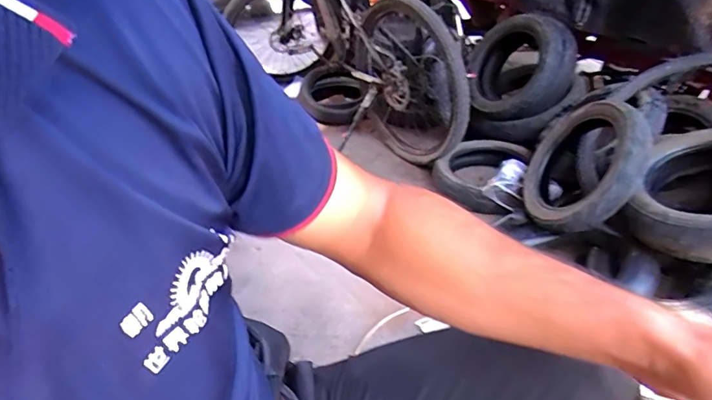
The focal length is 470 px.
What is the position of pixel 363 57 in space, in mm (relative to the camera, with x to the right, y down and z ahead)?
(30, -545, 1798)

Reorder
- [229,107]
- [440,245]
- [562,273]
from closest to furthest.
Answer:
[229,107]
[562,273]
[440,245]

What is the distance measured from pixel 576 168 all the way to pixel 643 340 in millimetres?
1189

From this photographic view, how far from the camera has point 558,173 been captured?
1.45 m

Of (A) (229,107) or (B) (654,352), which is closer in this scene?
(A) (229,107)

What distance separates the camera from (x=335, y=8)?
1967 millimetres

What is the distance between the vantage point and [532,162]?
145.5cm

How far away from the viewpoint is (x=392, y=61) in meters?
1.59

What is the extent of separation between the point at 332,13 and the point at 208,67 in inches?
74.76

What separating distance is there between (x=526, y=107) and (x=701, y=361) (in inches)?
56.46

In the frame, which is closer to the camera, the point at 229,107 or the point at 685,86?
the point at 229,107

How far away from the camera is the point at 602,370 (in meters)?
0.41

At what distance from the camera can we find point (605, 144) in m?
1.26

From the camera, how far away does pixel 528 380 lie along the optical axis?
453 millimetres

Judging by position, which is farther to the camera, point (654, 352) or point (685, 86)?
point (685, 86)

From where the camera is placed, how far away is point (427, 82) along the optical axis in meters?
1.73

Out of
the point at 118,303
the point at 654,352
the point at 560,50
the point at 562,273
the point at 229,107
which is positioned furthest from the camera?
the point at 560,50

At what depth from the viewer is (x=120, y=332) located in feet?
0.73

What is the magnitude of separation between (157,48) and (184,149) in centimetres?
5.0

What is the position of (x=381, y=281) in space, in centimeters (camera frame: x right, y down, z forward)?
(2.3, 7.1, 41.1)

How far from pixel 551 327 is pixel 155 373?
26.0 centimetres

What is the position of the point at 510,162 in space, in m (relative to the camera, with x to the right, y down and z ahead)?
(0.479, -0.117, 1.453)

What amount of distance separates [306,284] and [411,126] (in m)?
0.83
